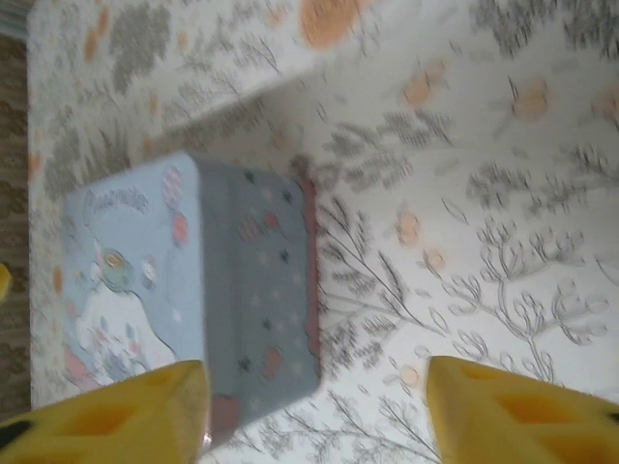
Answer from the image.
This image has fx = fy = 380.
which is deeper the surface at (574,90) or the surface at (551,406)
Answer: the surface at (574,90)
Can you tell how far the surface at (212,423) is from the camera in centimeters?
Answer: 15.0 centimeters
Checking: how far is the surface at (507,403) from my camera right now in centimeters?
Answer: 7.1 centimeters
